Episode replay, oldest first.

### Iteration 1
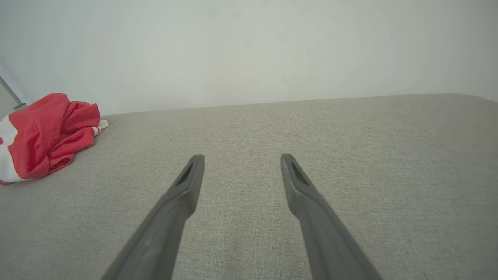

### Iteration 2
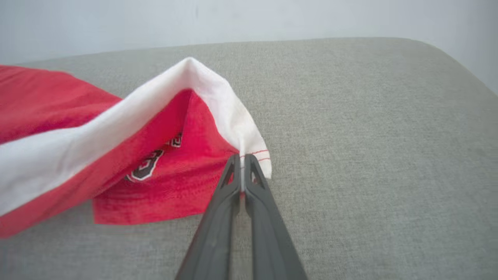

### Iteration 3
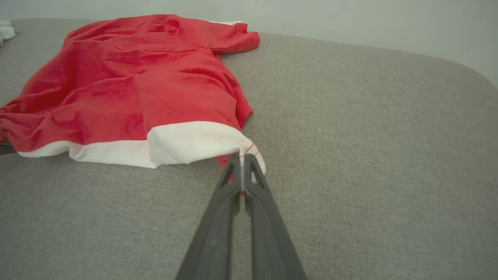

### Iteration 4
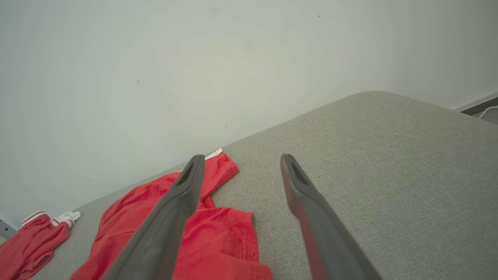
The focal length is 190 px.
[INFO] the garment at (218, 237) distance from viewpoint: 8.7 inches.
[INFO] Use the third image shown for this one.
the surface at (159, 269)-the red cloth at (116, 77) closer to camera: The surface at (159, 269).
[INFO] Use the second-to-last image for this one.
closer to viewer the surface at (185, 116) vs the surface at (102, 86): The surface at (185, 116).
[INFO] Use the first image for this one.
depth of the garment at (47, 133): 12.6 inches.
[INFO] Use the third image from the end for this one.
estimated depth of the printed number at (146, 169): 4.8 inches.
